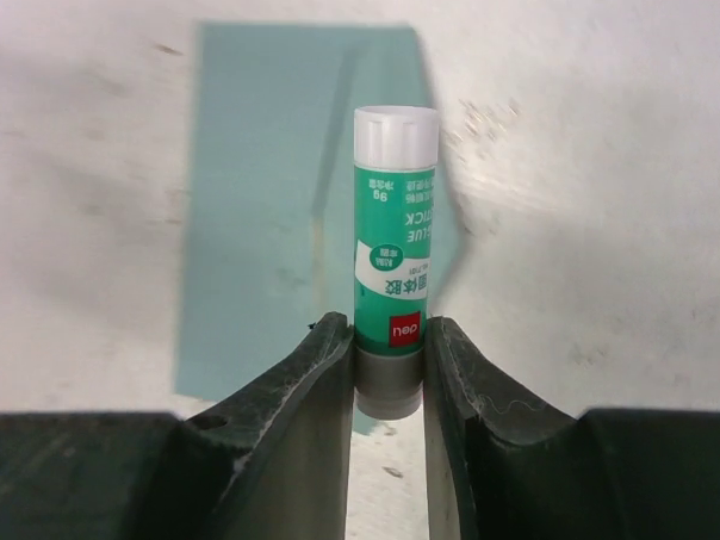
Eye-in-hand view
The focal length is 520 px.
Operator: Quick one: how much further out is the spot at pixel (141, 169) than the spot at pixel (705, 191)?
(A) 5.1 centimeters
(B) 9.1 centimeters
Robot: B
Operator: Quick one: how much further out is the spot at pixel (300, 323) than the spot at pixel (452, 497)?
(A) 10.8 centimeters
(B) 2.7 centimeters
(C) 5.4 centimeters
(D) 21.5 centimeters
Robot: D
Operator: Which has the larger depth value, the spot at pixel (365, 446) or the spot at pixel (29, 45)?
(A) the spot at pixel (365, 446)
(B) the spot at pixel (29, 45)
Robot: B
Operator: The spot at pixel (85, 126) — depth?
(A) 33.3 centimeters
(B) 48.7 centimeters
(C) 22.7 centimeters
Robot: A
Operator: What is the distance between the spot at pixel (85, 126) and the spot at pixel (29, 45), measured point to point?
(A) 14.5 centimeters
(B) 6.7 centimeters
Robot: B
